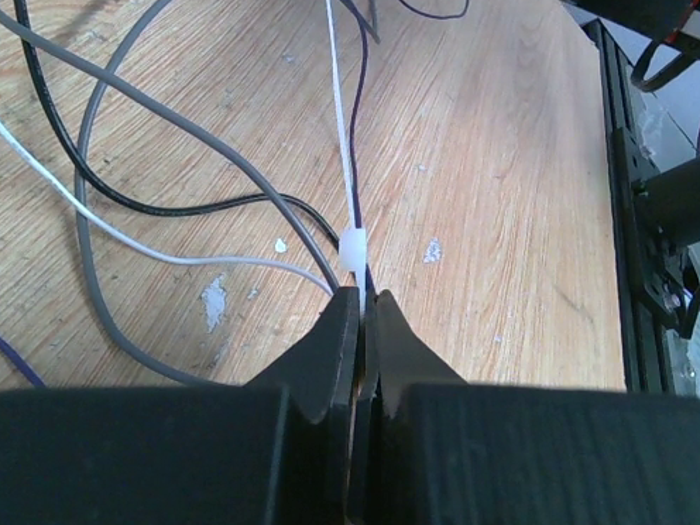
For the spot at pixel (566, 251) and the spot at pixel (250, 281), whose distance to the camera is larger? spot at pixel (566, 251)
how far away is the spot at pixel (613, 263) from the camera in this shot
Answer in mm. Digits only. 395
Does the spot at pixel (608, 184) sit beyond the 200 millimetres mark from the camera? yes
